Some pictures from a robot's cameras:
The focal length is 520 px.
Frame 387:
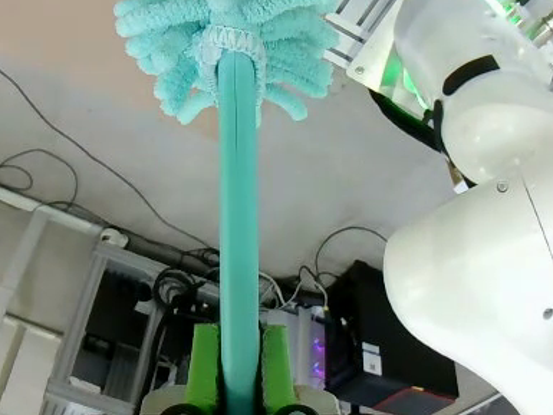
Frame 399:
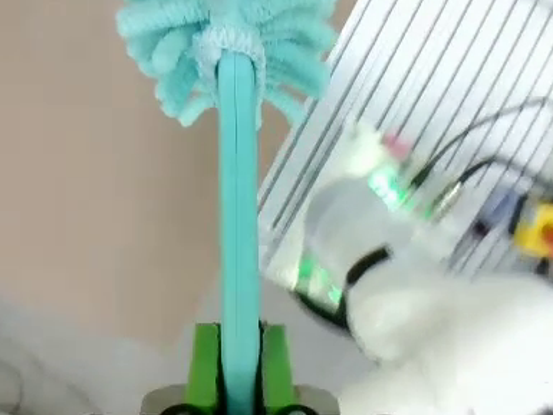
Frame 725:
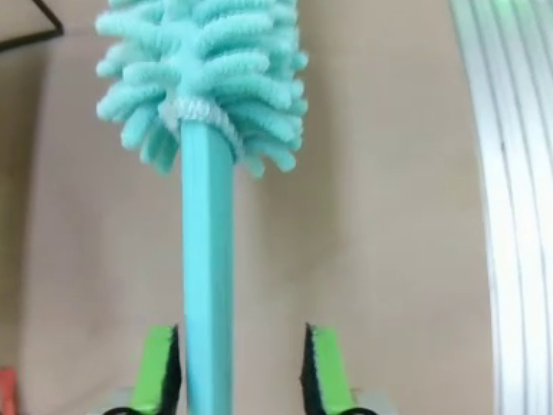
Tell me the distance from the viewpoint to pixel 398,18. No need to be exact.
466 mm
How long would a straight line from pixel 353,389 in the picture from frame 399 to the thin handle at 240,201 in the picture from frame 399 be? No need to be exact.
330 mm
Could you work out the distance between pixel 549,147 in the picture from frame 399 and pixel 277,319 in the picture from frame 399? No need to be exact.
1120 mm
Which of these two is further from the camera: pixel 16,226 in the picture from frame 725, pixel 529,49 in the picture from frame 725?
Pixel 529,49 in the picture from frame 725
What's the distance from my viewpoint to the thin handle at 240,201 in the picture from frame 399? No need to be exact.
130 mm
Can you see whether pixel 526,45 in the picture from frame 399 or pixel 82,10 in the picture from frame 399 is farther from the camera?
Pixel 526,45 in the picture from frame 399
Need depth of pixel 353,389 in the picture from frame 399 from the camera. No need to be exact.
413 mm
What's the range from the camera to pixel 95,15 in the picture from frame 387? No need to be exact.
460 mm
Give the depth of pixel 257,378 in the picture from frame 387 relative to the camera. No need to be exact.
125 mm
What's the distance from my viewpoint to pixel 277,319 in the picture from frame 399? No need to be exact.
1652 mm
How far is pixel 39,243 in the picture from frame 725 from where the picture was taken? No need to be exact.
452 mm
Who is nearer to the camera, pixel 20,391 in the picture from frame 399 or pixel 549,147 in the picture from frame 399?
Pixel 549,147 in the picture from frame 399
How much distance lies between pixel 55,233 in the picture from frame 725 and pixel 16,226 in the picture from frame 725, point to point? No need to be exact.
47 mm
